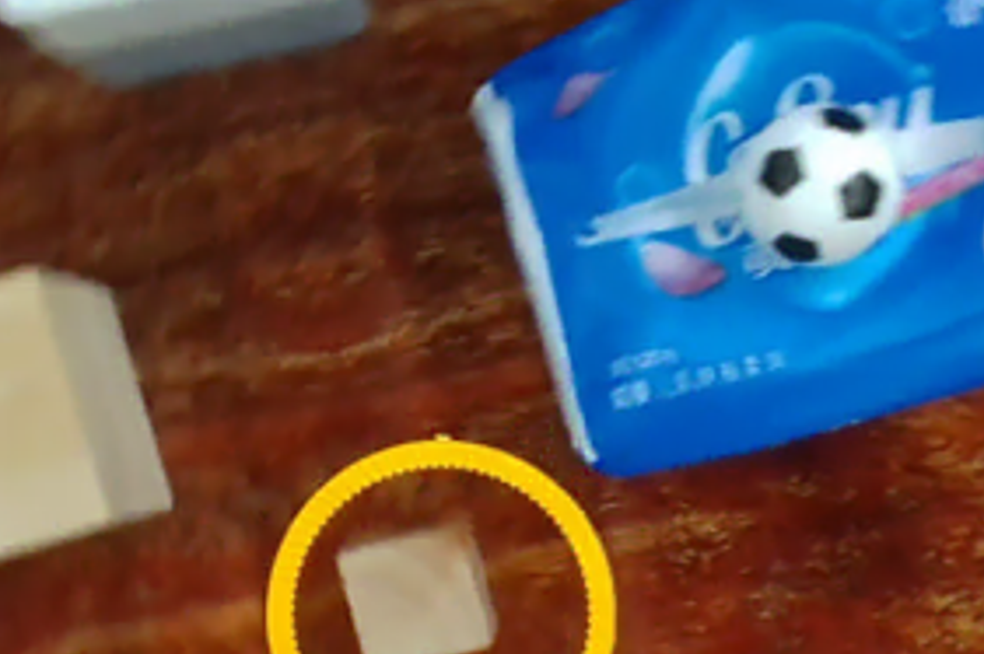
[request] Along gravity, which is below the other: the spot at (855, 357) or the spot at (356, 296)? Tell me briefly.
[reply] The spot at (356, 296) is lower.
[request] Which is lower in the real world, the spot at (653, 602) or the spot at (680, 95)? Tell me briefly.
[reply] It's the spot at (653, 602).
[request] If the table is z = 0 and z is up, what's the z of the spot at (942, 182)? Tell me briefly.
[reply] Its height is 1.4 inches.
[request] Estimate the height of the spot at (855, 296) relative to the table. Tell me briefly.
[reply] It's 1.4 inches up.
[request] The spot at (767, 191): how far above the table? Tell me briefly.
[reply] Its height is 2.1 inches.
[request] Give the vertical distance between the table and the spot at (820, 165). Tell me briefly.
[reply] It's 2.3 inches up.
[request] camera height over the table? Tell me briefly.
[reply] The camera is at 15.8 inches.
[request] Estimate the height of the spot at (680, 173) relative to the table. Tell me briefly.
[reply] Its height is 1.7 inches.
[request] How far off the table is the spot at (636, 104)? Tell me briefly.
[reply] It's 1.7 inches up.
